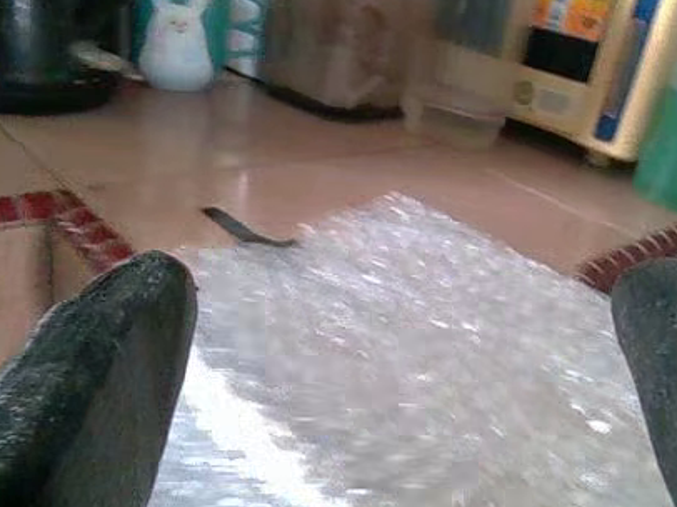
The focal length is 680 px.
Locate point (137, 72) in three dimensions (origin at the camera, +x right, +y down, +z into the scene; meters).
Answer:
(-0.164, -0.149, 0.544)

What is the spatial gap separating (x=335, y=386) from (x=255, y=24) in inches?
17.46

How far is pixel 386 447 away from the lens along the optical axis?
0.625ft

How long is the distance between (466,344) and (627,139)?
328 mm

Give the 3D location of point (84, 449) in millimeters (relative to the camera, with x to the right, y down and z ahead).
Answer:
(-24, 18, 63)

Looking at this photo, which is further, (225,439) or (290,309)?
(290,309)

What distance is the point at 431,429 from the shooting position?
198mm

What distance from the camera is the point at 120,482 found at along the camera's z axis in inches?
2.86

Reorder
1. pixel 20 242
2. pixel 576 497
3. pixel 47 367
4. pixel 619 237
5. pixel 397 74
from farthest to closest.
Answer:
pixel 397 74
pixel 619 237
pixel 20 242
pixel 576 497
pixel 47 367

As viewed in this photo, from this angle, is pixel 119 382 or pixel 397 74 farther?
pixel 397 74

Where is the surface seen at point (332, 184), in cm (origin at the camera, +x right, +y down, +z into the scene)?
(-0.4, -4.4, 41.7)

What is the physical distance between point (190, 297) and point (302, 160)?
14.06 inches

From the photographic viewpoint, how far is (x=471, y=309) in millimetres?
267

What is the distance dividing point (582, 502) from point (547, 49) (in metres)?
0.429

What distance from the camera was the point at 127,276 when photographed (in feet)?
0.285

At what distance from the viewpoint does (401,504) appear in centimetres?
17.4

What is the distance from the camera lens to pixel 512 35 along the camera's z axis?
0.524 m

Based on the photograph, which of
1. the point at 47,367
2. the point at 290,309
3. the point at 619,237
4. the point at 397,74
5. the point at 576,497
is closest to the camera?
the point at 47,367

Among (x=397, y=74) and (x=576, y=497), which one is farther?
(x=397, y=74)

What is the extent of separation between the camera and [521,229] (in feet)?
1.329

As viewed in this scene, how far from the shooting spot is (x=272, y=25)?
0.564 metres

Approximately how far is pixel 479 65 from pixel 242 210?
0.270 m

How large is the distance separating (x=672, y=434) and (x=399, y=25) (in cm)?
48.6
